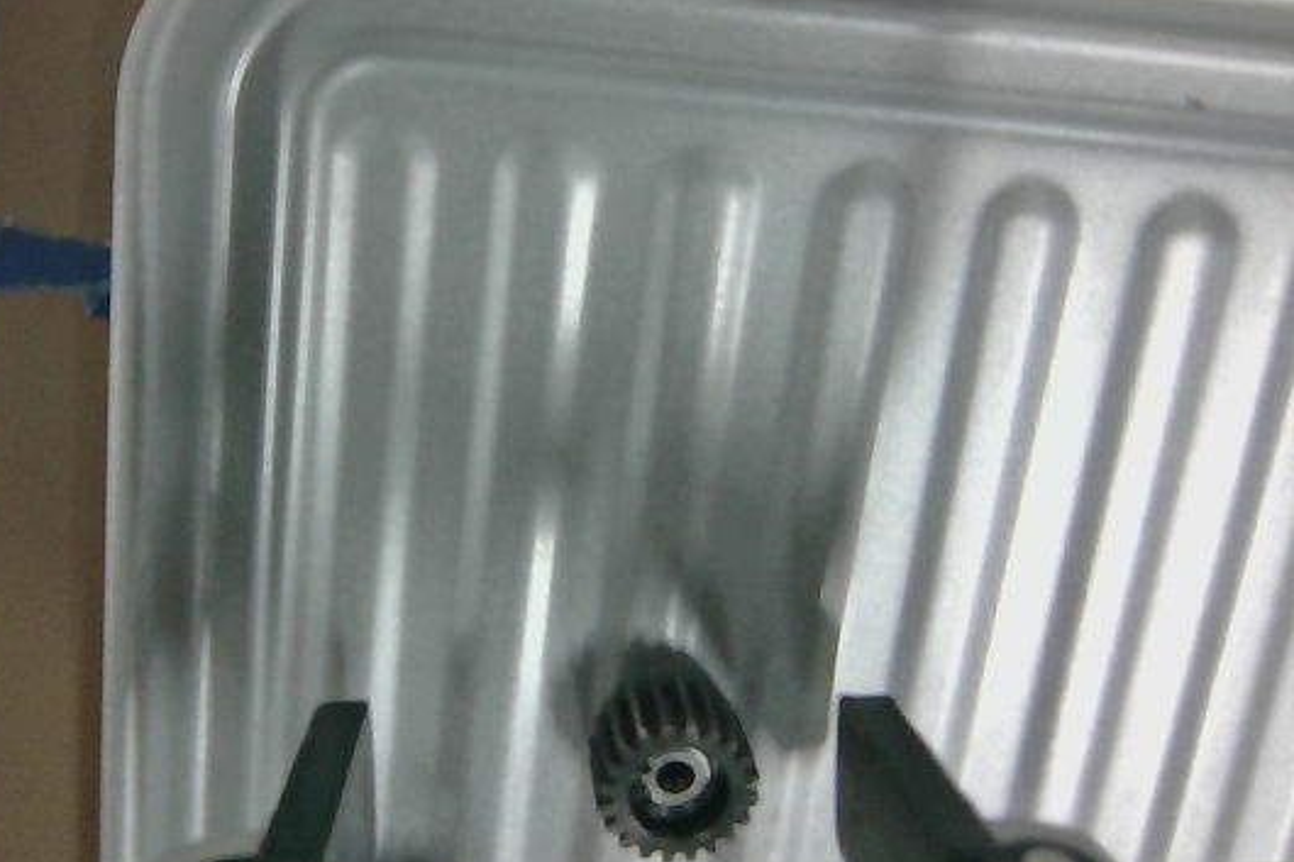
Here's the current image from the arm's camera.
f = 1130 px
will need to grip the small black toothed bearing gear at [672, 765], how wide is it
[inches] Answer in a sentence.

The real width of the small black toothed bearing gear at [672, 765] is roughly 0.8 in.

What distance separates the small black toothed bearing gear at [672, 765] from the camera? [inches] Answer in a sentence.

Relative to the camera, the small black toothed bearing gear at [672, 765] sits at a depth of 5.9 in.

